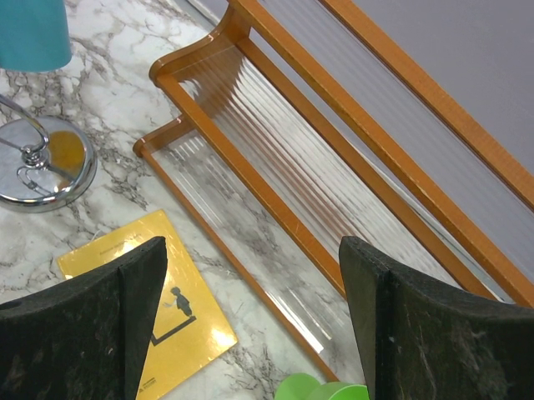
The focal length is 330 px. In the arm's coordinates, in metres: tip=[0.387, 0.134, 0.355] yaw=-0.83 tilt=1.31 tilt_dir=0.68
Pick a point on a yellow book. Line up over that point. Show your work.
Yellow book: pixel (192, 333)
Where the gripper would land: (201, 313)
Offset right in the image ≈ -0.009 m
Offset up in the image ≈ -0.025 m
Image right, in the arm's axes = (cos(yaw), sin(yaw)) = (cos(-0.83), sin(-0.83)) = (0.675, -0.738)
Image up, in the arm's axes = (-sin(yaw), cos(yaw)) = (0.738, 0.675)
Move = offset right × image right + offset up × image up = -0.009 × (0.675, -0.738) + (-0.025) × (0.738, 0.675) = (-0.025, -0.010) m
Goal = tip + move = (0.387, 0.134) + (-0.025, -0.010) = (0.362, 0.124) m
Length of the move = √((-0.025)² + (-0.010)²) = 0.027 m
Lined up already (within 0.02 m)? 0.027 ≥ 0.02, so no
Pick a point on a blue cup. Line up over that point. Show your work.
Blue cup: pixel (34, 28)
Where the gripper would land: (201, 313)
Offset right in the image ≈ -0.175 m
Offset up in the image ≈ 0.212 m
Image right, in the arm's axes = (cos(yaw), sin(yaw)) = (cos(-0.83), sin(-0.83)) = (0.675, -0.738)
Image up, in the arm's axes = (-sin(yaw), cos(yaw)) = (0.738, 0.675)
Move = offset right × image right + offset up × image up = -0.175 × (0.675, -0.738) + 0.212 × (0.738, 0.675) = (0.038, 0.272) m
Goal = tip + move = (0.387, 0.134) + (0.038, 0.272) = (0.425, 0.406) m
Length of the move = √(0.038² + 0.272²) = 0.275 m
Lined up already (within 0.02 m)? 0.275 ≥ 0.02, so no
